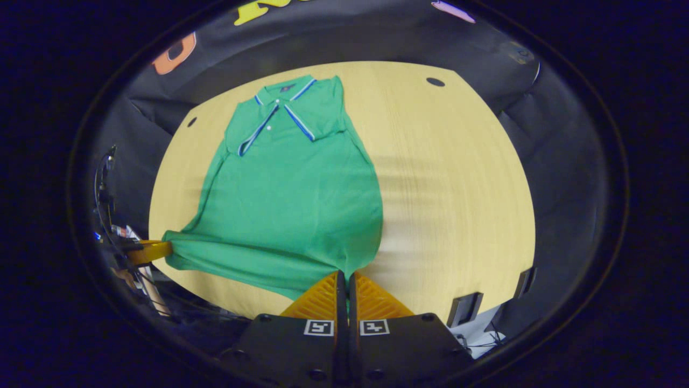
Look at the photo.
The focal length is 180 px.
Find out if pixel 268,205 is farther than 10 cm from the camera yep
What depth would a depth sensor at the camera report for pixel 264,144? Looks like 29.0 cm.
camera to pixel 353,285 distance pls It's about 11.3 cm away.
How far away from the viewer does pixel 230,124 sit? About 33.4 cm from the camera.
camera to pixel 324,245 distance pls Looks like 21.9 cm.
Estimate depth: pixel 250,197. 25.8 cm, roughly.
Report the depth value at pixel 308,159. Around 26.8 cm.
